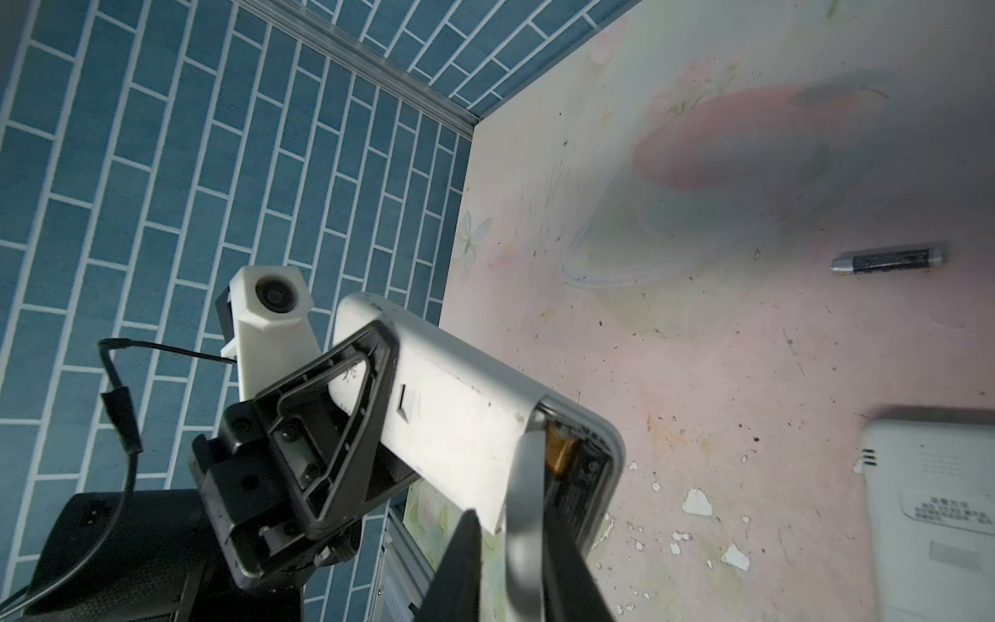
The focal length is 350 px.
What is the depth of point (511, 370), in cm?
11.8
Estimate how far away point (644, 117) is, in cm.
35.7
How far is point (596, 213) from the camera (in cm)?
38.7
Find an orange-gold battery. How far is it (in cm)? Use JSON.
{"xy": [561, 441], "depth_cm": 10.8}
